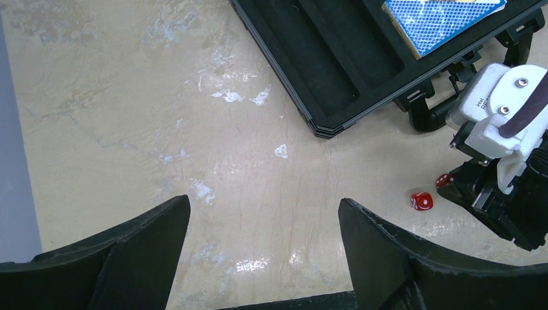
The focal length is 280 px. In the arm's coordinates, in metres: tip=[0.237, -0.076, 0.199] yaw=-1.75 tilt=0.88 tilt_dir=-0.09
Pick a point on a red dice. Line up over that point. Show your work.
Red dice: pixel (421, 198)
Where the gripper would land: (286, 182)
Offset right in the picture ≈ 0.152 m
Offset up in the picture ≈ -0.015 m
Picture right, in the arm's axes = (cos(yaw), sin(yaw)) = (cos(-1.75), sin(-1.75)) = (-0.178, -0.984)
Picture up, in the arm's axes = (-sin(yaw), cos(yaw)) = (0.984, -0.178)
Move = offset right · picture right + offset up · picture up = 0.152 · (-0.178, -0.984) + (-0.015) · (0.984, -0.178) = (-0.042, -0.147) m
Goal = tip + move = (0.237, -0.076) + (-0.042, -0.147) = (0.195, -0.223) m
Length of the move = √((-0.042)² + (-0.147)²) = 0.153 m
Already lined up (within 0.02 m)? 0.153 ≥ 0.02, so no
